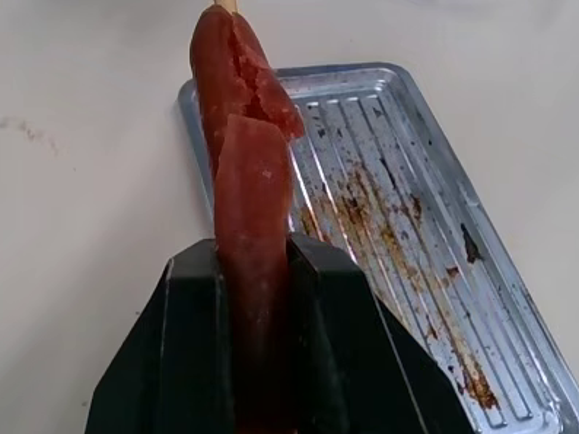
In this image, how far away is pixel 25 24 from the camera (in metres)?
0.311

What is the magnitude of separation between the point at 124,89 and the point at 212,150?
22.7cm

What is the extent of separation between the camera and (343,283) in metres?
0.076

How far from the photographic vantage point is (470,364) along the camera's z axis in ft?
0.887

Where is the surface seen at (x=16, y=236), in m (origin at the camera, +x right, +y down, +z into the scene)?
(-0.125, 0.009, 0.253)

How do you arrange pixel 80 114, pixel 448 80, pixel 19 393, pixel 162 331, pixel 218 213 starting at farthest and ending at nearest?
pixel 448 80, pixel 80 114, pixel 19 393, pixel 218 213, pixel 162 331

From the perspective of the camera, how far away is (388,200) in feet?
0.988

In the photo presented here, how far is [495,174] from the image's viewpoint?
323 mm

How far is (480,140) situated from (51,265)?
236mm

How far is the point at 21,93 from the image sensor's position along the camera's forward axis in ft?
0.949

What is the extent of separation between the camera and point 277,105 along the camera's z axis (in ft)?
0.333

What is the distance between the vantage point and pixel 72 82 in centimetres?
30.1

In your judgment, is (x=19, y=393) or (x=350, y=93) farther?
(x=350, y=93)

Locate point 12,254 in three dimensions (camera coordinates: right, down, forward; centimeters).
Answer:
(-12.5, 1.7, 24.8)

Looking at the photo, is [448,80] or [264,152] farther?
[448,80]

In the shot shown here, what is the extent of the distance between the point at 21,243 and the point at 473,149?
0.240m

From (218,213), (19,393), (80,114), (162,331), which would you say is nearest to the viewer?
(162,331)

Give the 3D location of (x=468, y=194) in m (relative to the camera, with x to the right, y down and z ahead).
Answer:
(0.091, -0.012, 0.306)

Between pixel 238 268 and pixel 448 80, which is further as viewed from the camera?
pixel 448 80

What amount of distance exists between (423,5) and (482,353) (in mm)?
224

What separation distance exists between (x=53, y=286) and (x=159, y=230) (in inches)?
2.19

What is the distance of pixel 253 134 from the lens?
0.094 m
